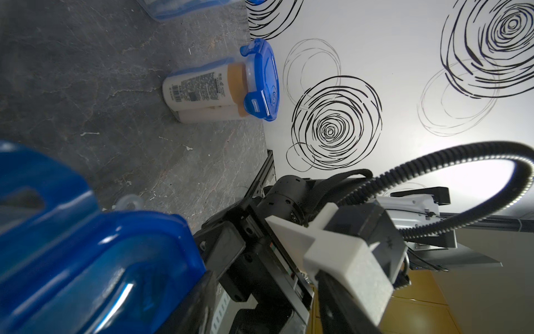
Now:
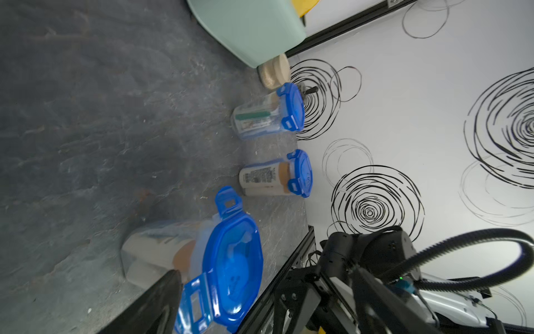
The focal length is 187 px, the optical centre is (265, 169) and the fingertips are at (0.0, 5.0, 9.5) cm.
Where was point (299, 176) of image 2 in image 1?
[263, 87]
